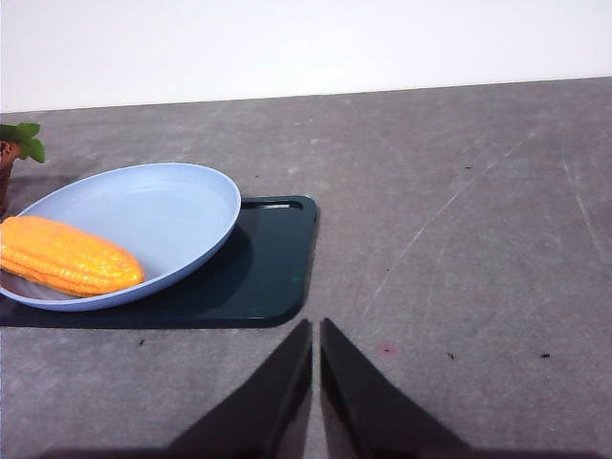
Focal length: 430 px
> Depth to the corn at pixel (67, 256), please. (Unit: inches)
The camera is 11.7 in from the corn at pixel (67, 256).
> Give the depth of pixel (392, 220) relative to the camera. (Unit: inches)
Around 15.0 in.
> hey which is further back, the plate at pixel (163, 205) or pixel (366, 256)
It's the plate at pixel (163, 205).
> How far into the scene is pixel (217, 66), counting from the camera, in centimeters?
It's 69.3 cm away.
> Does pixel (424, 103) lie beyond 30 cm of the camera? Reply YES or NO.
YES.
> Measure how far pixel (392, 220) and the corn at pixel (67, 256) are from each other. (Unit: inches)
Around 10.0 in, point to point.
